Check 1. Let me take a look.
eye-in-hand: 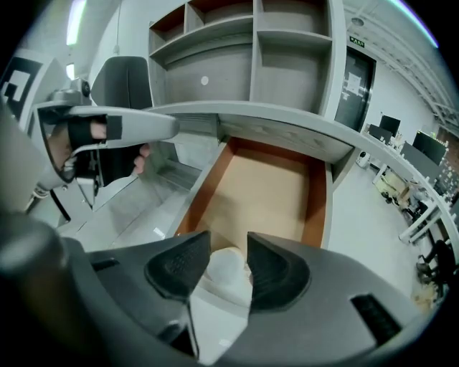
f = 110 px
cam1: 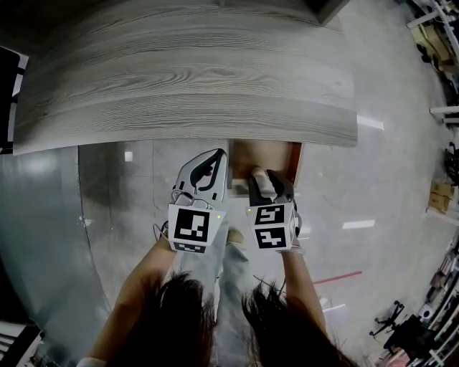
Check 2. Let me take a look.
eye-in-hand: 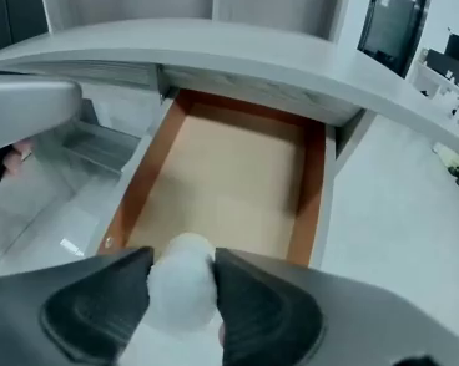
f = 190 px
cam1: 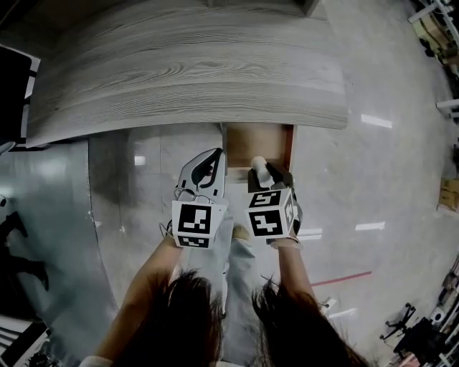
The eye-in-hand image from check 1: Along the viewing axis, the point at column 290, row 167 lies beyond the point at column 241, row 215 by 34 mm.
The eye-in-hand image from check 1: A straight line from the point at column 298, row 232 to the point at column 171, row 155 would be 888 mm long.
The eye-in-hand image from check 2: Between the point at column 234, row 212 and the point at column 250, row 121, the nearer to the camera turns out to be the point at column 234, row 212.
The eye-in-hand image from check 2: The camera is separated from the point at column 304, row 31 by 383 mm.
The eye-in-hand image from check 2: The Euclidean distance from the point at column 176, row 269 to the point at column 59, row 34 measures 627 mm.
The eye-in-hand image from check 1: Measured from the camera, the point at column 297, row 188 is 188 mm away.
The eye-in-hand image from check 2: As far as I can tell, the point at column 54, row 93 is 60 mm from the camera.
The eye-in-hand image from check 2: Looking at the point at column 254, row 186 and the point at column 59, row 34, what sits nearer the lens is the point at column 254, row 186.
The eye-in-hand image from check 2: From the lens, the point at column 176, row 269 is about 90 mm away.
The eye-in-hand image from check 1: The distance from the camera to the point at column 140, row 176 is 611 mm.
